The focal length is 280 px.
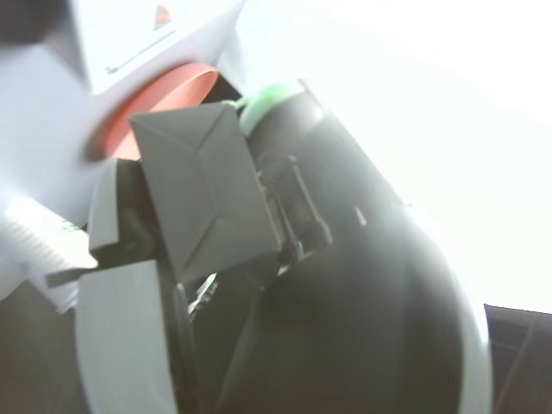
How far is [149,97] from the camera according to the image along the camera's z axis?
0.34m

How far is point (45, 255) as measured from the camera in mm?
328

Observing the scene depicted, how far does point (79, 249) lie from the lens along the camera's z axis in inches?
13.79
